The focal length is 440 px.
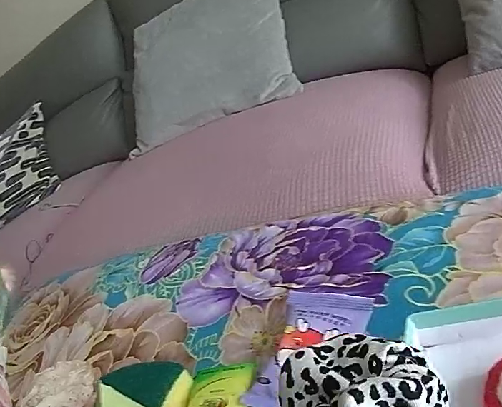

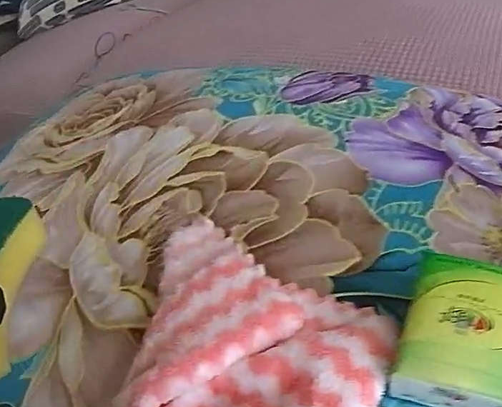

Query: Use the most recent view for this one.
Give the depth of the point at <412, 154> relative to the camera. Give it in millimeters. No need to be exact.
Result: ~260 millimetres
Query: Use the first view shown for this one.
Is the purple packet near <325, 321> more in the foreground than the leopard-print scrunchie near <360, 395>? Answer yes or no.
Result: no
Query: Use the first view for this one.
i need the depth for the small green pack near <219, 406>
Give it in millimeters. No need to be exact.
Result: ~253 millimetres
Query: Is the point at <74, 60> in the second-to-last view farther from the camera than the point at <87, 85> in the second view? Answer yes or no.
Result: yes
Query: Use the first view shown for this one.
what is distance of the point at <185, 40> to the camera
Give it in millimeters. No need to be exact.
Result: ~944 millimetres
